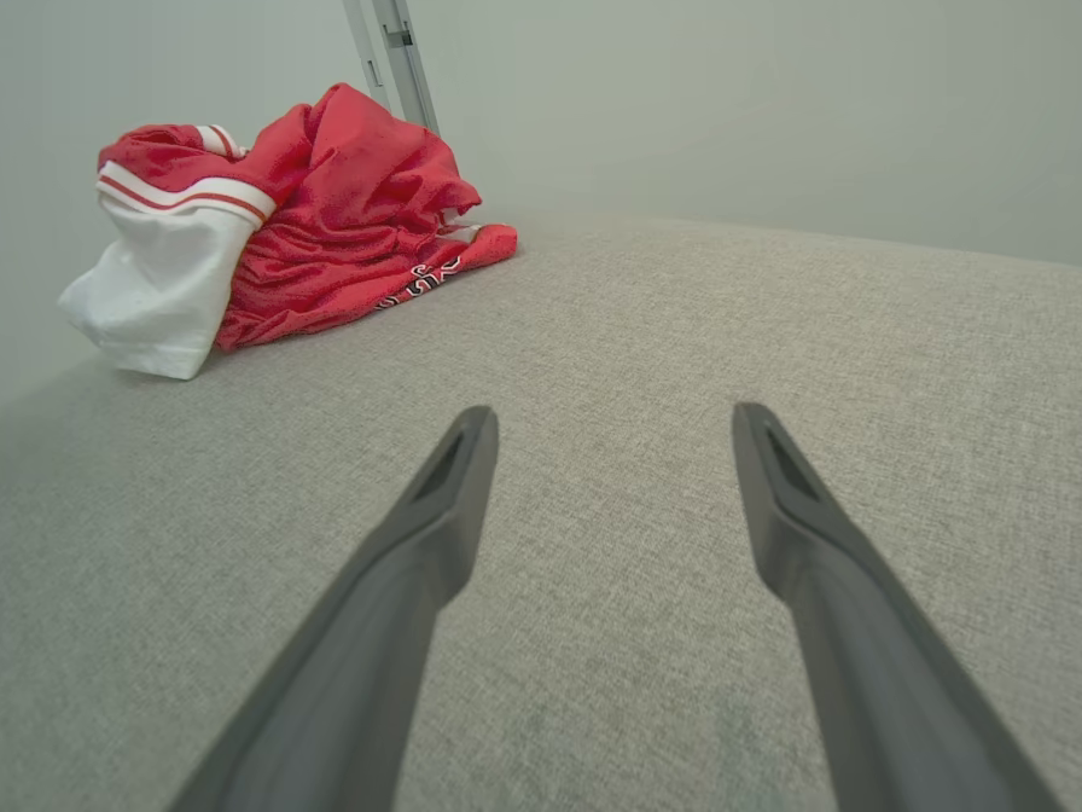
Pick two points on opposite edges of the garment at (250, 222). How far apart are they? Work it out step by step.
Actual span ≈ 23.8 cm
Edge pixels: (72, 285), (451, 152)
Apparent span = √((451 - 72)² + (285 - 152)²) = 402 px
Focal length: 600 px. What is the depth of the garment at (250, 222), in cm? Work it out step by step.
Distance from the camera = focal length · actual span / apparent span = 600 · 23.8 / 402 = 35.5 cm
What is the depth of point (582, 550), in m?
0.185
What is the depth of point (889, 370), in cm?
23.5
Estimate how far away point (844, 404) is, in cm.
22.1
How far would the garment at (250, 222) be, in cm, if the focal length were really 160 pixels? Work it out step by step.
Distance from the camera = focal length · actual span / apparent span = 160 · 23.8 / 402 = 9.5 cm
